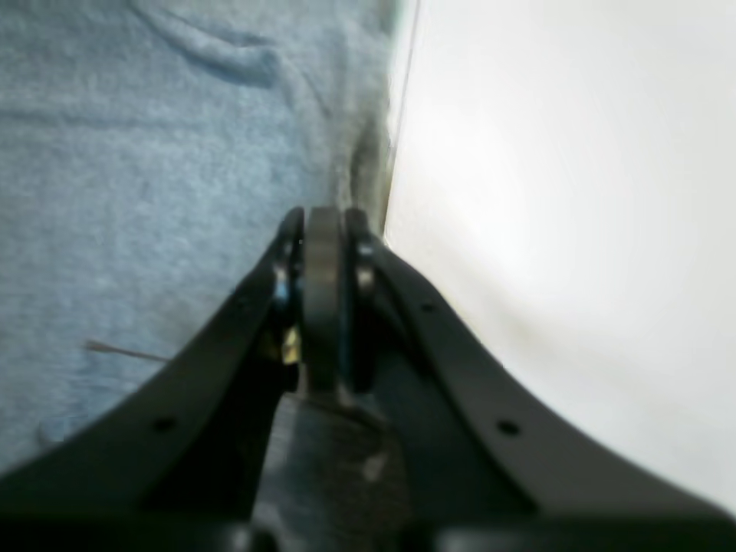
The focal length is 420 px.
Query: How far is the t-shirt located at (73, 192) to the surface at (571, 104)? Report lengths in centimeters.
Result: The actual distance between the t-shirt located at (73, 192) and the surface at (571, 104) is close to 23.4 cm.
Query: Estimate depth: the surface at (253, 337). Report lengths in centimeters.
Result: The depth of the surface at (253, 337) is 7.4 cm.
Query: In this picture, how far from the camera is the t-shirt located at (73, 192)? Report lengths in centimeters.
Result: From the lens, the t-shirt located at (73, 192) is about 19.8 cm away.
